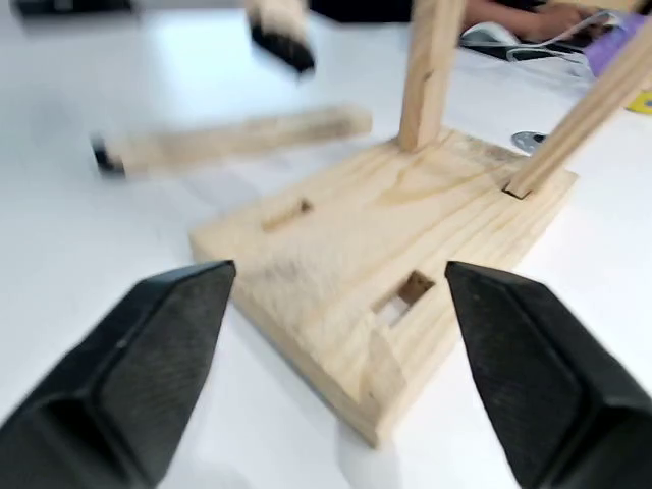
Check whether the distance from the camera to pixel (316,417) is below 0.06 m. no
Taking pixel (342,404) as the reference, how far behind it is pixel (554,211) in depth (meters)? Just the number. 0.092
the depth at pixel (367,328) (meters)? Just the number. 0.134
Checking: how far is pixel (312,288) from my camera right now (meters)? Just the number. 0.147
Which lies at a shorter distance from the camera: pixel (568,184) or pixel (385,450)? pixel (385,450)
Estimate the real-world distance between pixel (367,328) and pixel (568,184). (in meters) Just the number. 0.213
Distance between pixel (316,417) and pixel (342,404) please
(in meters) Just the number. 0.017
